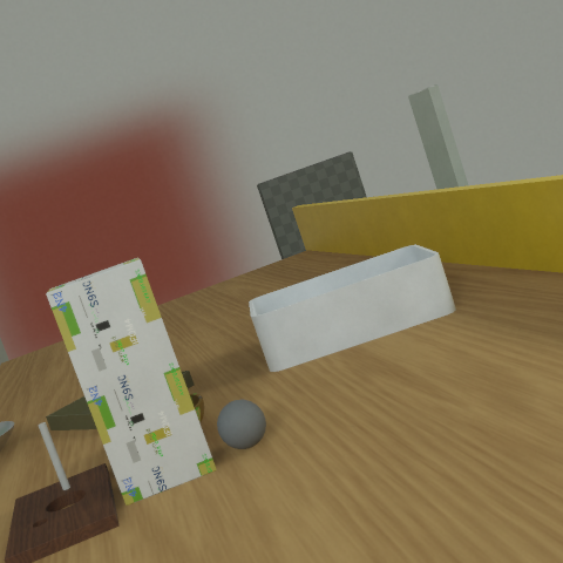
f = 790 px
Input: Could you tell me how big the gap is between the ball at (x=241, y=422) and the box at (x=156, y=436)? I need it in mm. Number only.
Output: 13
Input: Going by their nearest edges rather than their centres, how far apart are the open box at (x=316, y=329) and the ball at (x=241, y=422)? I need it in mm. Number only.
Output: 204
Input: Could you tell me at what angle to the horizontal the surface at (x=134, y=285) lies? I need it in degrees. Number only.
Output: 90
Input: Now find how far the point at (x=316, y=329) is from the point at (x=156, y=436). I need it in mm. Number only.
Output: 306
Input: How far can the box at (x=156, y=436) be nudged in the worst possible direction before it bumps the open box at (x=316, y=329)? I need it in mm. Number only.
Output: 229
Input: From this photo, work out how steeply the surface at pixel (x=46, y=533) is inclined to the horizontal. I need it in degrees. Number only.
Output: 0
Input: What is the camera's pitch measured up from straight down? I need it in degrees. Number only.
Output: 82
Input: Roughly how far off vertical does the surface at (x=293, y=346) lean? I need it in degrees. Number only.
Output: 0
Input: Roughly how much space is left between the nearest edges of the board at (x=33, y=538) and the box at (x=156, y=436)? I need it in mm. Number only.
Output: 9
